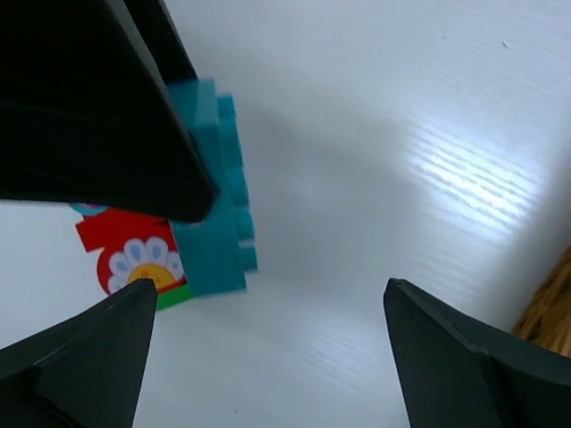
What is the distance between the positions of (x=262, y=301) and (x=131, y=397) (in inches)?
6.31

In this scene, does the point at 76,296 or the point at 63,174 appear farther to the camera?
the point at 76,296

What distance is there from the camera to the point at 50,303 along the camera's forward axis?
0.313 metres

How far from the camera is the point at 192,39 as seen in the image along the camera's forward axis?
0.269m

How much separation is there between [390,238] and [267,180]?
0.263 feet

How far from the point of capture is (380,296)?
266mm

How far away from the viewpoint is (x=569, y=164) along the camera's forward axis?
23.7cm

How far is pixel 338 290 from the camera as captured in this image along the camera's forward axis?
270 millimetres

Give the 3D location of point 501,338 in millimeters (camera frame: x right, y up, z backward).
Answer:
(45, -26, -94)

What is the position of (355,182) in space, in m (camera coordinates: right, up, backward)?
(0.040, 0.018, -0.260)

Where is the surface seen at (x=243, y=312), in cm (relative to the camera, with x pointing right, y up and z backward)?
(-2.7, -6.3, -28.4)

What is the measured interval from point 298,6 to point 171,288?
17.6 cm

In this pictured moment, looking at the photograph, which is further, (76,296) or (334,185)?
(76,296)

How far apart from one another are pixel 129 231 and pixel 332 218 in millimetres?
118

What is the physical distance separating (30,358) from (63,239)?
9.64 inches

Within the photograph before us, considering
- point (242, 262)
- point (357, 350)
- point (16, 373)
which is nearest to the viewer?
point (16, 373)

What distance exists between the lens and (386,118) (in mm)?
253

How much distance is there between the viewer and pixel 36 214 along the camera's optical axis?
0.306 metres

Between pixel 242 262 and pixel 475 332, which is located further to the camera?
pixel 242 262

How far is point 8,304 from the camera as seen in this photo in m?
0.320

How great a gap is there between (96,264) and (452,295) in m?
0.209

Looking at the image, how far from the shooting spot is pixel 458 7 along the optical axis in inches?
9.40

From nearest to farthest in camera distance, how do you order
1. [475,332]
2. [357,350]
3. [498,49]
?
[475,332] < [498,49] < [357,350]
